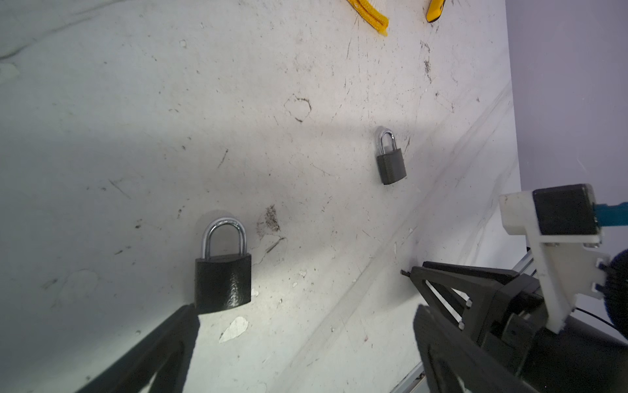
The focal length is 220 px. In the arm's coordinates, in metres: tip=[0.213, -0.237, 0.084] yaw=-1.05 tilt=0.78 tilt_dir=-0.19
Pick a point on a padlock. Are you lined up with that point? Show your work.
Padlock: at (223, 272)
Spot straight below the gripper: (252, 282)
Error right in the image ≈ -0.022 m
Error up in the image ≈ 0.012 m
Image right, in the arm's axes = (cos(yaw), sin(yaw)) = (cos(-1.05), sin(-1.05)) = (0.498, -0.867)
Image up, in the arm's axes = (-sin(yaw), cos(yaw)) = (0.867, 0.498)
Move = error right * image right + error up * image up = -0.022 * (0.498, -0.867) + 0.012 * (0.867, 0.498) = (-0.001, 0.025) m
New position = tip + move = (0.213, -0.237) + (-0.001, 0.025) = (0.212, -0.212) m
Length of the move = sqrt((-0.001)^2 + 0.025^2) = 0.025 m
Lined up (within 0.02 m)? 0.025 >= 0.02, so no
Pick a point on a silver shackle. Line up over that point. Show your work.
Silver shackle: at (227, 220)
Spot straight below the gripper: (252, 282)
Error right in the image ≈ -0.019 m
Error up in the image ≈ 0.040 m
Image right, in the arm's axes = (cos(yaw), sin(yaw)) = (cos(-1.05), sin(-1.05)) = (0.498, -0.867)
Image up, in the arm's axes = (-sin(yaw), cos(yaw)) = (0.867, 0.498)
Move = error right * image right + error up * image up = -0.019 * (0.498, -0.867) + 0.040 * (0.867, 0.498) = (0.025, 0.036) m
New position = tip + move = (0.213, -0.237) + (0.025, 0.036) = (0.238, -0.201) m
Length of the move = sqrt(0.025^2 + 0.036^2) = 0.044 m
Lined up already (within 0.02 m)? 0.044 >= 0.02, so no
